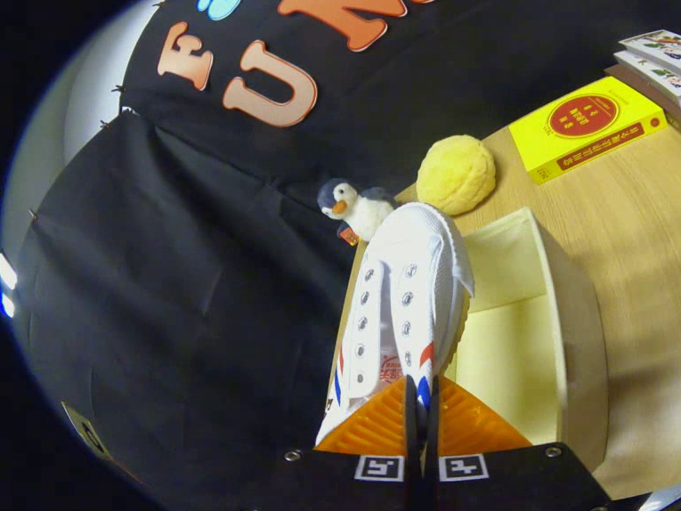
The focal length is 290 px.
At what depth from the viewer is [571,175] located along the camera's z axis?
0.333 metres

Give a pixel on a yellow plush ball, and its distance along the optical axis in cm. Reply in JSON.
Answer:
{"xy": [454, 173], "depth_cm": 45.0}

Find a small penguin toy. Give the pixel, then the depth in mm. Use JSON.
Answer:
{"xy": [354, 209], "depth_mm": 705}

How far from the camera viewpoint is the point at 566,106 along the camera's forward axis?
0.348 metres

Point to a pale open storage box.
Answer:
(545, 328)

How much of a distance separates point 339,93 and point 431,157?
1.337 ft

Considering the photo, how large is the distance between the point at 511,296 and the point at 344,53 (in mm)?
733

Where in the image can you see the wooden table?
(678, 221)

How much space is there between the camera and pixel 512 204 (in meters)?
0.426

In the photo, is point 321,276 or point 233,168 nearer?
point 233,168

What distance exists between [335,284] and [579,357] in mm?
1140

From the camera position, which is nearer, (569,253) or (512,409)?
(512,409)

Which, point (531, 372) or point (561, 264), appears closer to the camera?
point (561, 264)

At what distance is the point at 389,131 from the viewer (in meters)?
0.771

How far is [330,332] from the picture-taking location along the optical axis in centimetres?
121.1

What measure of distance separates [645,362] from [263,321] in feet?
3.619

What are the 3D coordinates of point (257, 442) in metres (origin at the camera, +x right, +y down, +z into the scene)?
(-0.374, 0.772, 0.850)

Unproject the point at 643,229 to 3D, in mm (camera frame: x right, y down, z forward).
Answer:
(344, -39, 201)

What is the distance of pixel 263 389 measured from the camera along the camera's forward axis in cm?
96.3

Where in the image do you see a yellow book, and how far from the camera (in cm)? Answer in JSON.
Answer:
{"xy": [584, 127], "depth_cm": 29.6}

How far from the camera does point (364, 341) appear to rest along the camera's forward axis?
0.168m

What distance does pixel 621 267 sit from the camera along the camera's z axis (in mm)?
215
